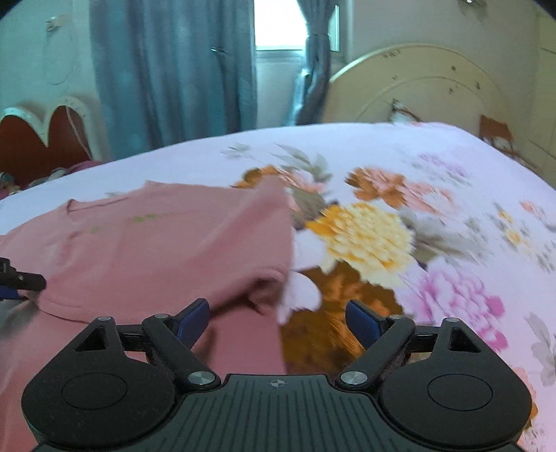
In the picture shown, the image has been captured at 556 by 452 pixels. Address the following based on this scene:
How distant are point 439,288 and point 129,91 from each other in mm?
1417

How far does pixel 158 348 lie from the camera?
2.72 inches

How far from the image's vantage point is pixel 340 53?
1125mm

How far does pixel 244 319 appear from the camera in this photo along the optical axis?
7.27 inches

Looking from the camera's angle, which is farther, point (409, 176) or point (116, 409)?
point (409, 176)

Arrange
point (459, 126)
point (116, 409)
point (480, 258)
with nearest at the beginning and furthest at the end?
point (116, 409)
point (480, 258)
point (459, 126)

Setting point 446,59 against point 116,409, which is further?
point 446,59

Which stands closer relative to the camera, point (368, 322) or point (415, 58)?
point (368, 322)

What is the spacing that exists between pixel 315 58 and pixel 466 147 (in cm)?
89.9

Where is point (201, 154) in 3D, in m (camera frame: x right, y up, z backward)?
(-0.136, 0.158, -0.448)

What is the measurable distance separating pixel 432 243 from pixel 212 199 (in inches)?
10.57

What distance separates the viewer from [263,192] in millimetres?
301

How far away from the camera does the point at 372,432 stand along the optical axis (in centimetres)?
3.8

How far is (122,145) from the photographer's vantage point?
115.9 centimetres

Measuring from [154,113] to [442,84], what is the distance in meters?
1.688

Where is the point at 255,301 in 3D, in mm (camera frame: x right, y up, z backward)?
(-14, -47, -194)

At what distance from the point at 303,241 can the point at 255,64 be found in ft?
3.661

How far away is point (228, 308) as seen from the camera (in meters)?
0.192

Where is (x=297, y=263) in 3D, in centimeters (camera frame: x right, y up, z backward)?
(2.2, -2.3, -24.1)

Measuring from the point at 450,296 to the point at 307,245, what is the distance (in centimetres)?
15.1

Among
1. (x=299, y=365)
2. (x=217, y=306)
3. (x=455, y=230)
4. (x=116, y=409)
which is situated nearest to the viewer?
(x=116, y=409)

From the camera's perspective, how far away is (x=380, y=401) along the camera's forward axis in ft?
0.157

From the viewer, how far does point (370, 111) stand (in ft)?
4.137
